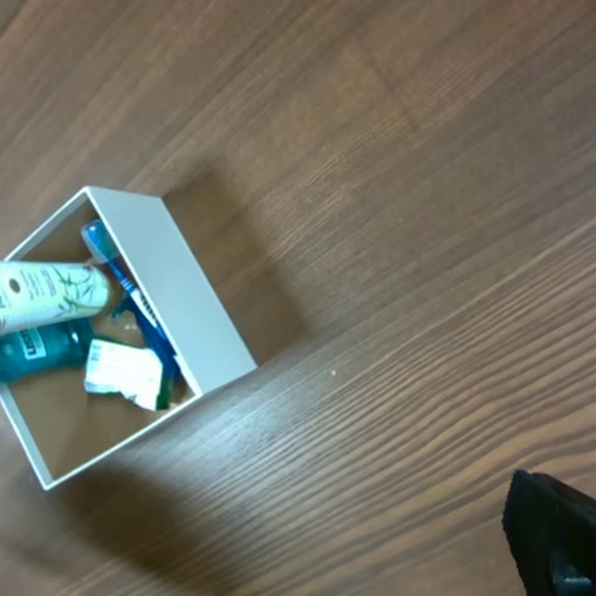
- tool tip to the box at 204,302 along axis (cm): 34.5
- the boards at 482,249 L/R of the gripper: right
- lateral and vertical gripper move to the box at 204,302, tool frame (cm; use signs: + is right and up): [-5.1, -12.5]
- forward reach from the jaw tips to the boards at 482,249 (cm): 30.8
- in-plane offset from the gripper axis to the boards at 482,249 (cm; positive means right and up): [16.3, -6.3]
